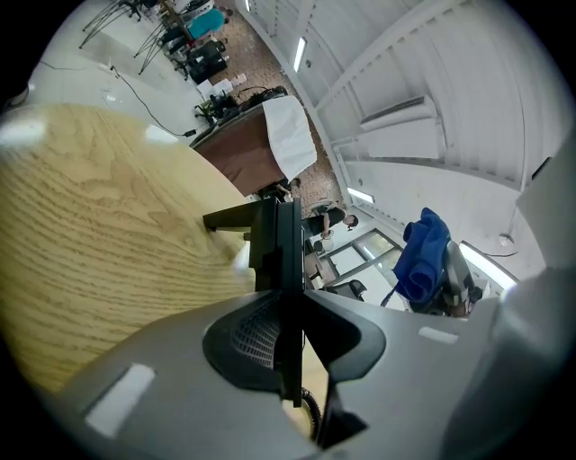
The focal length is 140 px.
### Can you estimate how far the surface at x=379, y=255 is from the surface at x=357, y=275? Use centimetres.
75.2 cm.

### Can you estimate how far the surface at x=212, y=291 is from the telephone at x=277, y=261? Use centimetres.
7.8 cm.

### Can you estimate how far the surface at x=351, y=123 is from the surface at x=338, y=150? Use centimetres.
105.3 cm.

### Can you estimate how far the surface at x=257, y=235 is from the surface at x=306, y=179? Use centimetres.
438.5 cm.

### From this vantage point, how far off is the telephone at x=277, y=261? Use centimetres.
10.9 cm.

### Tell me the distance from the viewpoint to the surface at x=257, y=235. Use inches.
4.7 in.

